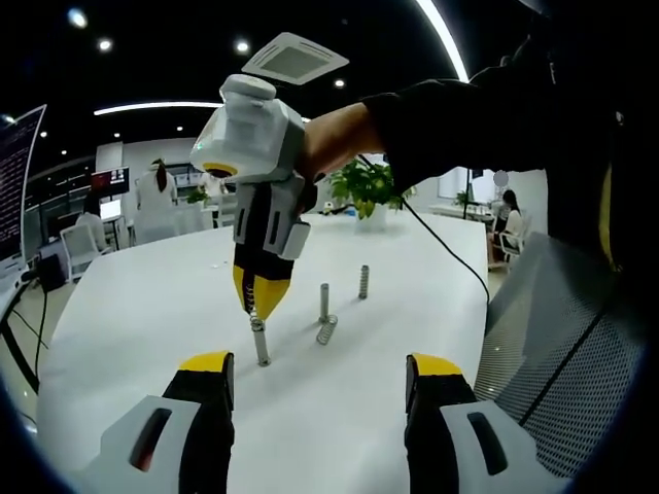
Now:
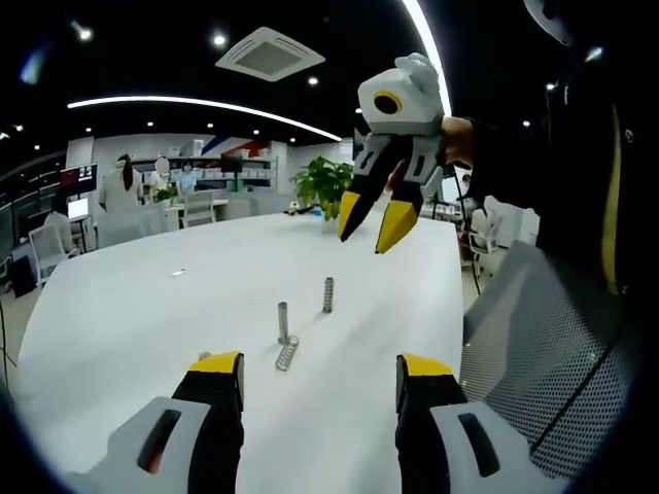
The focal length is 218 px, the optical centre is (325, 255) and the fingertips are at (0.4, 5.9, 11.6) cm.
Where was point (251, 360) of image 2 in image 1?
[294, 335]
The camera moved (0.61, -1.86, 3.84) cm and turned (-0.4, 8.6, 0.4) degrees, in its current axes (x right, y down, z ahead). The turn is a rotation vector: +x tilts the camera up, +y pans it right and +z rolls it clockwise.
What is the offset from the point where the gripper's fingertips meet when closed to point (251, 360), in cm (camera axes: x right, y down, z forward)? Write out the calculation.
In image 1: (294, 335)
Lens distortion: too large to triangulate
Depth by eye: about 22.7 cm
Right of the camera: about -8.7 cm
Down from the camera: about 12.5 cm
From the fingertips = (right, down, depth) - fingertips = (-8.7, 12.5, 22.7) - (0.4, 5.9, 11.6) = (-9.1, 6.6, 11.1) cm
If I closed now, would that point be between the fingertips? no
